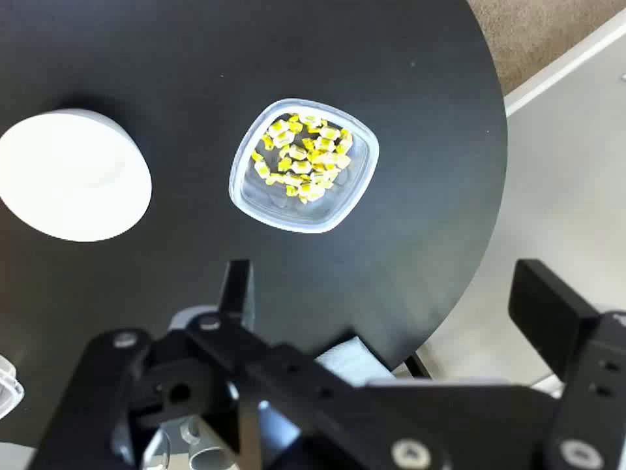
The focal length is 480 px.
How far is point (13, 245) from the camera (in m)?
0.64
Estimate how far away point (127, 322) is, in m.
0.74
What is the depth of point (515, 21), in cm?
143.7
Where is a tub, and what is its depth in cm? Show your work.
Position in the image: (276, 206)
Endpoints: (273, 226), (333, 107)
Span in the image = sqrt((333 - 273)^2 + (226 - 107)^2) = 133 px
True span: about 17.6 cm
Distance = focal length * true span / span in the image = 480 * 17.6 / 133 = 63.5 cm
